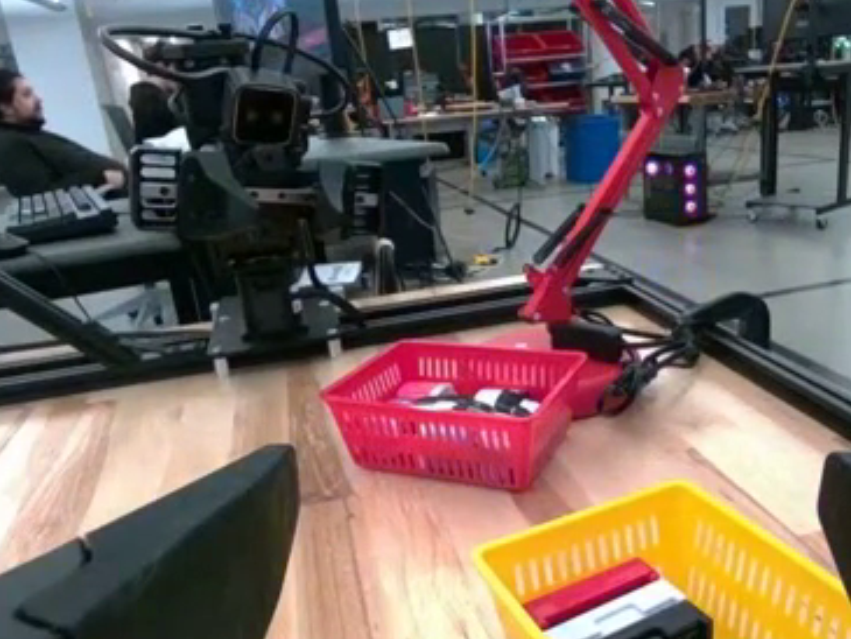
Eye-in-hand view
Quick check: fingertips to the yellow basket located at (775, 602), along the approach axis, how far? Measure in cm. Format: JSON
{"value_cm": 15.6}
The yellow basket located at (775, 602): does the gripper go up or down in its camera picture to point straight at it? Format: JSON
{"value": "down"}
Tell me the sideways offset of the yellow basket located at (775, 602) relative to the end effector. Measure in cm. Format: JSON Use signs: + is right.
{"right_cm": 10.4}
